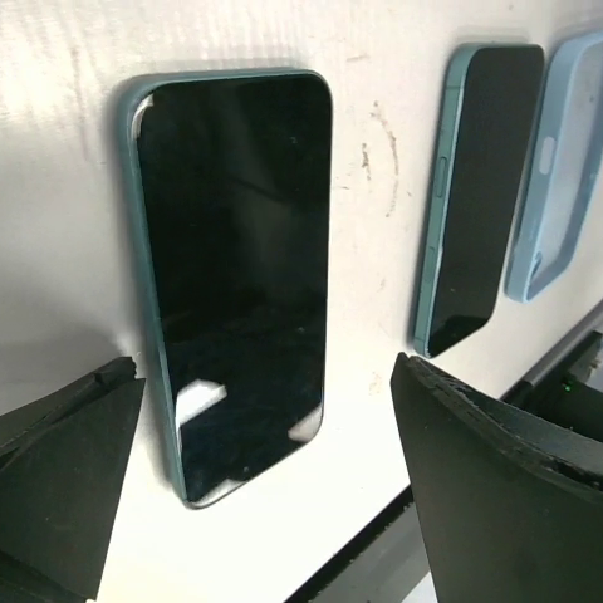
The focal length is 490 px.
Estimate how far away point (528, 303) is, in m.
0.324
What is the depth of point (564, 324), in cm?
38.7
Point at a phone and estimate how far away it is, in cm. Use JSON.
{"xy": [491, 93], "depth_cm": 20.0}
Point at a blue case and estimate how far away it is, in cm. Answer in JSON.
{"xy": [587, 63], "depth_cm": 24.7}
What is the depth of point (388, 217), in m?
0.197
